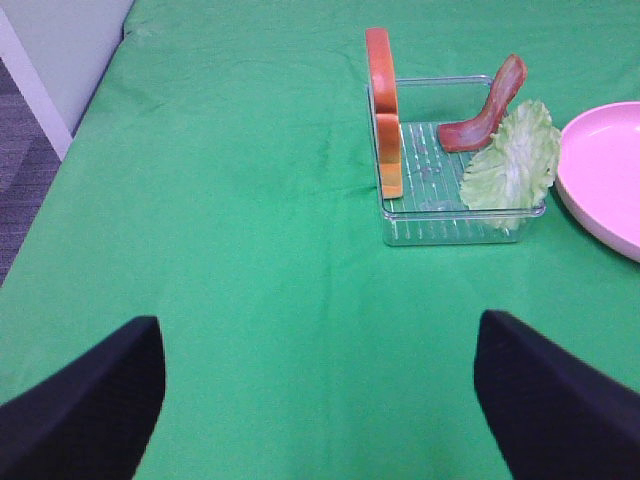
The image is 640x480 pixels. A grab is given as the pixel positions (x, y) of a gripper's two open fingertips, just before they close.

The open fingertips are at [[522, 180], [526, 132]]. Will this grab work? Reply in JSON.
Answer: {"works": false, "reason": "finger_hits_object"}

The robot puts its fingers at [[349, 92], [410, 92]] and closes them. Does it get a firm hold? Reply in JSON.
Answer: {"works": true}

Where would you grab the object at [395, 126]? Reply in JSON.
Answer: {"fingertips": [[458, 147], [564, 148]]}

